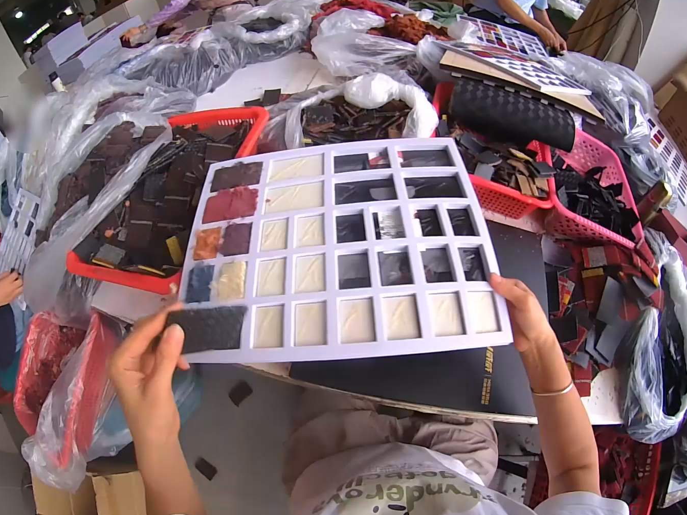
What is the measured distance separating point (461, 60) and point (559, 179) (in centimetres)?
41.1

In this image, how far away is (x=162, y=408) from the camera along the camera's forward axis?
19.7 centimetres

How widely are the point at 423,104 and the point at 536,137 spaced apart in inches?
11.00

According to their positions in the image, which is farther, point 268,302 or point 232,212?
point 232,212

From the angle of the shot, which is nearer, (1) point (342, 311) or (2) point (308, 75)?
(1) point (342, 311)

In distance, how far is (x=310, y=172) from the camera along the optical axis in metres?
0.472

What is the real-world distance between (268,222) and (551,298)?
50.5 cm

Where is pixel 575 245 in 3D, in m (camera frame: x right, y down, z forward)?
(0.514, -0.036, 0.557)

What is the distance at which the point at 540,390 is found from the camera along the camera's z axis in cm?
32.7

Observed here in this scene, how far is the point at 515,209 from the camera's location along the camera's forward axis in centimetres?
58.3

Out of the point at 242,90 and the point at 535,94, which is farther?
the point at 242,90

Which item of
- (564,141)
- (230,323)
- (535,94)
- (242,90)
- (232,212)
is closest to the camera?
(230,323)

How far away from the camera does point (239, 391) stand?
3.687ft

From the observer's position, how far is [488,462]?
0.471 metres

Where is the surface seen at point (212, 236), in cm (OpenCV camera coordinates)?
(-18.6, -3.2, 41.9)

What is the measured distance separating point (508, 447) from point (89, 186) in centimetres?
159.5

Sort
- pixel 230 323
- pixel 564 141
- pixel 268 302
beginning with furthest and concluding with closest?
1. pixel 564 141
2. pixel 268 302
3. pixel 230 323

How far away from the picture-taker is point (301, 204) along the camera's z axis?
0.435 m

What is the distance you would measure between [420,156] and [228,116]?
0.436 metres

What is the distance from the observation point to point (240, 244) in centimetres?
40.8

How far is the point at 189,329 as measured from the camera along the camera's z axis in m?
0.240

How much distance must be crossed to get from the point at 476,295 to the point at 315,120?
478mm

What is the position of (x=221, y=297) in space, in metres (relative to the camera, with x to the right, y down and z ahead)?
(-0.153, 0.049, 0.371)
